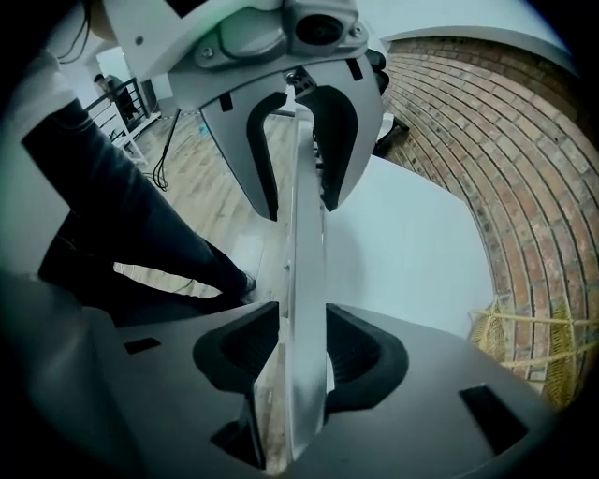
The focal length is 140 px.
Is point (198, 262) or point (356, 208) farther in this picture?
point (198, 262)

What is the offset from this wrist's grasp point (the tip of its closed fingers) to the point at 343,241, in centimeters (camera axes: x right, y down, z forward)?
(6.7, -4.6, 9.3)

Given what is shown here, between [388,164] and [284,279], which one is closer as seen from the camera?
[388,164]

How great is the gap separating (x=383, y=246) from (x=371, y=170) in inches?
7.26

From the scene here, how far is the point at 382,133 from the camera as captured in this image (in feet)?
2.666

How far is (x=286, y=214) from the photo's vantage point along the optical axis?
108.2 cm

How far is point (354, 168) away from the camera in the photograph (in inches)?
3.65

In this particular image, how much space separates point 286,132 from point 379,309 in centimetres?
204.3

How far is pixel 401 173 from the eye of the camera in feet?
1.026

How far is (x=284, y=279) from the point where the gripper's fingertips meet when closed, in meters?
0.825

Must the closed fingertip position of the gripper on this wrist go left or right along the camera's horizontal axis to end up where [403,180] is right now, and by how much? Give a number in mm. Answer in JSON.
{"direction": "right", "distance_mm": 266}

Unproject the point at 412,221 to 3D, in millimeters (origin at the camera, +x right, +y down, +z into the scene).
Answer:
(223, -31, 245)

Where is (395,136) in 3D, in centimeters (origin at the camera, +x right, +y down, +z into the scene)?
(68.5, -73.5, 80.2)

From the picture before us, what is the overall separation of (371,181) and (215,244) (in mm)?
975

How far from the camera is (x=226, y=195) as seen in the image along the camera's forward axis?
1053 mm

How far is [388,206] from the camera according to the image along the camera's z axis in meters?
0.248

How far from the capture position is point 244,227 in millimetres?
977

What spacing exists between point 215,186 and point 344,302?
1301 millimetres

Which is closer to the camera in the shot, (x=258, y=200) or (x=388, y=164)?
(x=258, y=200)

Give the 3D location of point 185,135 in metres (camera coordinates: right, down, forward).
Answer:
(-1.505, -1.319, 1.306)

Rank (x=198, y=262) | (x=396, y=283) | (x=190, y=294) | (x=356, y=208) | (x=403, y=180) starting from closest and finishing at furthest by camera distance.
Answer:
(x=396, y=283)
(x=356, y=208)
(x=403, y=180)
(x=198, y=262)
(x=190, y=294)

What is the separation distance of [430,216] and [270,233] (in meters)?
0.903

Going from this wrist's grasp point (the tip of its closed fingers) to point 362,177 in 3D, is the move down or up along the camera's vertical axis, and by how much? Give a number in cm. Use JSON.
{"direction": "up", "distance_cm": 17.6}

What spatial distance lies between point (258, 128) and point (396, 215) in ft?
0.880

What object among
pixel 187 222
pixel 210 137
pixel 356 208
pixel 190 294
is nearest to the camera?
pixel 356 208

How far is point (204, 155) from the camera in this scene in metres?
1.199

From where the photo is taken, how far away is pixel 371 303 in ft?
0.544
